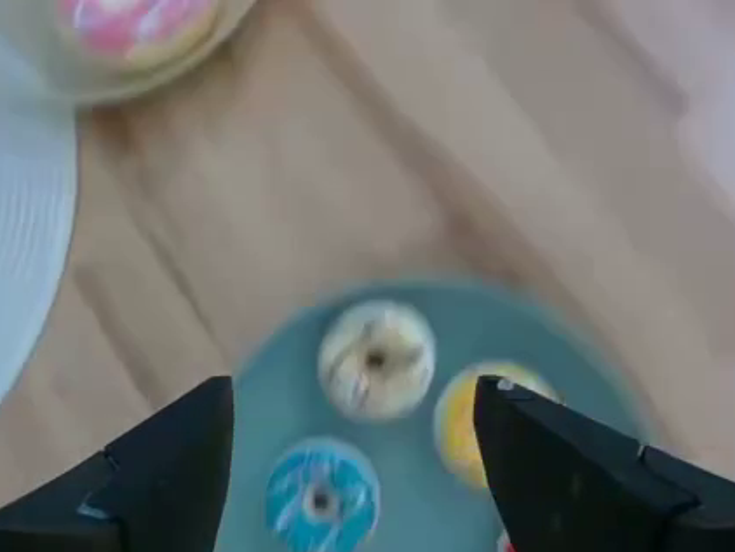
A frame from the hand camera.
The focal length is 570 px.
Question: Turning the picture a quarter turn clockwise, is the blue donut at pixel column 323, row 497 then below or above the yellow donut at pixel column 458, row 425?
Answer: above

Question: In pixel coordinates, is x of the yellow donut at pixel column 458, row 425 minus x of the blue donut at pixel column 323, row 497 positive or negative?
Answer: positive

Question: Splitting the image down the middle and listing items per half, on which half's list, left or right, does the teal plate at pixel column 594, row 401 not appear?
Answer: left

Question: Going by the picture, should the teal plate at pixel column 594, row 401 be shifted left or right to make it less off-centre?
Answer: left

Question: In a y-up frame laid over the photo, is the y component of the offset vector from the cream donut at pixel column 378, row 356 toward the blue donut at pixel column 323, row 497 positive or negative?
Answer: negative

